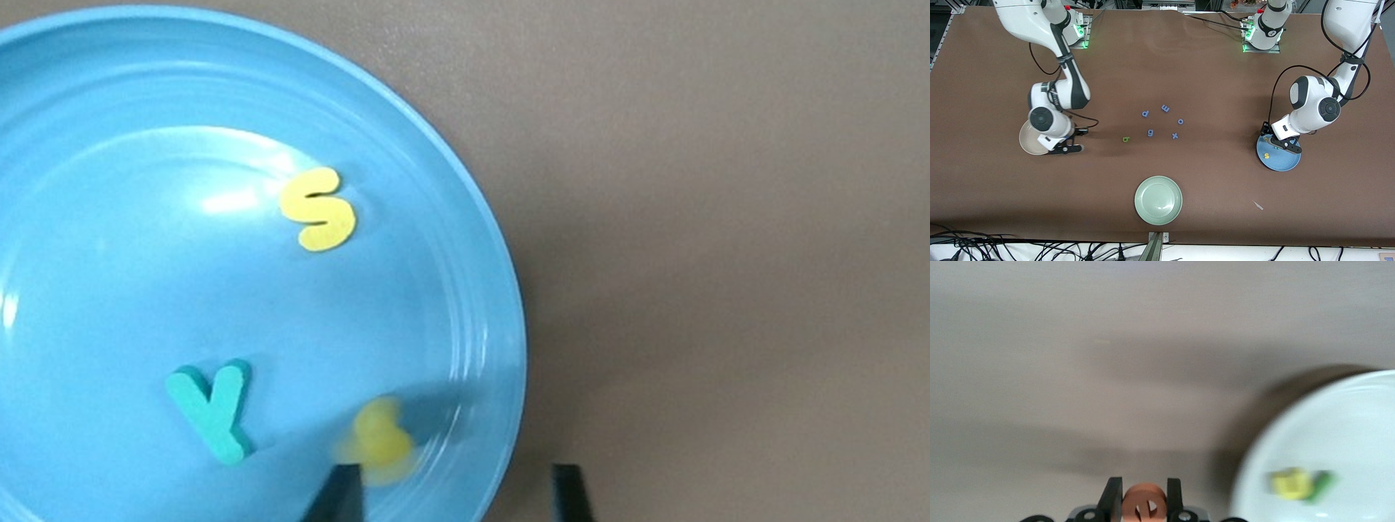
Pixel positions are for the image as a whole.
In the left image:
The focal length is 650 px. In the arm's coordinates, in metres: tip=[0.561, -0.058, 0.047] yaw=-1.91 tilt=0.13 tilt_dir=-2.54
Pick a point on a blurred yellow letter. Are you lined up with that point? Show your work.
Blurred yellow letter: at (383, 441)
Going straight down, the gripper lands at: (450, 430)
Gap right in the picture ≈ -0.021 m
Gap up in the picture ≈ -0.004 m
Picture right, in the arm's axes = (cos(yaw), sin(yaw)) = (cos(-1.91), sin(-1.91)) = (-0.333, -0.943)
Picture up, in the arm's axes = (-sin(yaw), cos(yaw)) = (0.943, -0.333)
Move = gap right · picture right + gap up · picture up = -0.021 · (-0.333, -0.943) + (-0.004) · (0.943, -0.333) = (0.003, 0.021) m
Target = tip + move = (0.561, -0.058) + (0.003, 0.021) = (0.564, -0.037) m
Length of the move = √(0.003² + 0.021²) = 0.021 m
Lined up (within 0.02 m)? 0.021 ≥ 0.02, so no
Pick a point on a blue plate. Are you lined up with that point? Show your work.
Blue plate: at (56, 147)
Going straight down, the gripper lands at: (450, 430)
Gap right in the picture ≈ -0.110 m
Gap up in the picture ≈ 0.090 m
Picture right, in the arm's axes = (cos(yaw), sin(yaw)) = (cos(-1.91), sin(-1.91)) = (-0.333, -0.943)
Picture up, in the arm's axes = (-sin(yaw), cos(yaw)) = (0.943, -0.333)
Move = gap right · picture right + gap up · picture up = -0.110 · (-0.333, -0.943) + 0.090 · (0.943, -0.333) = (0.121, 0.074) m
Target = tip + move = (0.561, -0.058) + (0.121, 0.074) = (0.682, 0.016) m
Length of the move = √(0.121² + 0.074²) = 0.142 m
Lined up (within 0.02 m)? 0.142 ≥ 0.02, so no
